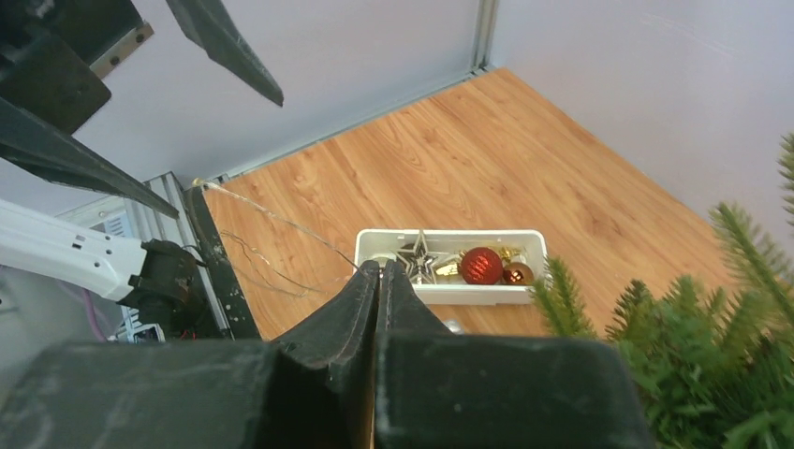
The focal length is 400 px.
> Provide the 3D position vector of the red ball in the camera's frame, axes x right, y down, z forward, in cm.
11.9, 5.7, 54.7
